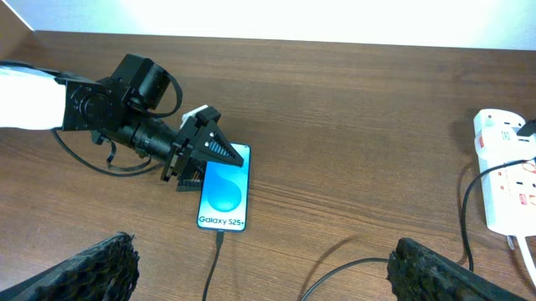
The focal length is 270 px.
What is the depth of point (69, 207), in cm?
49.2
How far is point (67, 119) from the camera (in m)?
0.284
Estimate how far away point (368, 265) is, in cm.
37.6
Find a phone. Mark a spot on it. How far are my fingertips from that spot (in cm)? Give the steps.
Where the fingertips would meet: pixel (265, 249), depth: about 9.5 cm
Phone: pixel (213, 218), depth: about 41.3 cm
Forward = object depth - fingertip depth = 41.3 - 9.5 = 31.8 cm
Right of the fingertips: about -8.0 cm
Down from the fingertips: about 7.0 cm
Total distance = sqrt(forward^2 + right^2 + down^2) = sqrt(31.8^2 + (-8.0)^2 + 7.0^2) = 33.5 cm
